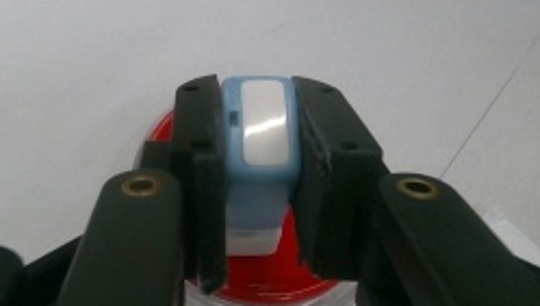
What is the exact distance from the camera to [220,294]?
0.409ft

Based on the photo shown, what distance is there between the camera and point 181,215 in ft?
0.236

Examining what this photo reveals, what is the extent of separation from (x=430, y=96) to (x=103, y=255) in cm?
16.2

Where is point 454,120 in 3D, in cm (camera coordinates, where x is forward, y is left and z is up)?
(19.0, -7.0, 1.2)

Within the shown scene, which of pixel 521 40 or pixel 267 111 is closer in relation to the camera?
pixel 267 111

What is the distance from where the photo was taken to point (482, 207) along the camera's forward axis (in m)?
0.172

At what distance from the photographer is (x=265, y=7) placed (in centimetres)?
20.3

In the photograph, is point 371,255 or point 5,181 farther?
point 5,181

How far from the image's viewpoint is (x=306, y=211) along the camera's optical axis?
3.76 inches

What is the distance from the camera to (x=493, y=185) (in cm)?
17.8

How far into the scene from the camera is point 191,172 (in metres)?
0.083

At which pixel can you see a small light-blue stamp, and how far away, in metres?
(259, 148), 0.098 metres

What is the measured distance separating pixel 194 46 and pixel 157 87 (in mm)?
25

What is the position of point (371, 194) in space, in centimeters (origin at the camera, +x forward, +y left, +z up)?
(8.8, -1.8, -0.8)

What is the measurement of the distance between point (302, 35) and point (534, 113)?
98mm

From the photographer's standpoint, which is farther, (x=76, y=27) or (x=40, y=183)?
(x=76, y=27)

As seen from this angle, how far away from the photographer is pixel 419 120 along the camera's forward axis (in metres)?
0.187

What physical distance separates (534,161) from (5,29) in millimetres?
206
